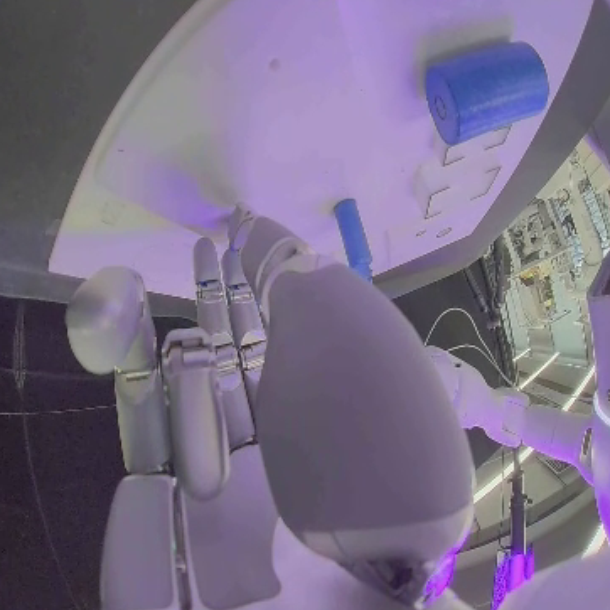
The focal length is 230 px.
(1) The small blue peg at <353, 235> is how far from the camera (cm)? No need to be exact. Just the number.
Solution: 14
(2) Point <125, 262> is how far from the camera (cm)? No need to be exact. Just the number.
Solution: 15
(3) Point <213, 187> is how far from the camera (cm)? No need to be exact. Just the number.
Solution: 11
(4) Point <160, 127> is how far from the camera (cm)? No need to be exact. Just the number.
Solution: 7
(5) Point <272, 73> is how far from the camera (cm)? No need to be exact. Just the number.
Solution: 7
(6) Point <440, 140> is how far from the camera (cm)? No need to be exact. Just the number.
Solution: 12
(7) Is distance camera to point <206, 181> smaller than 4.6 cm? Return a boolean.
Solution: false
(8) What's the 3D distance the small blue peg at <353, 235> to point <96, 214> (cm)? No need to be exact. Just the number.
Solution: 17
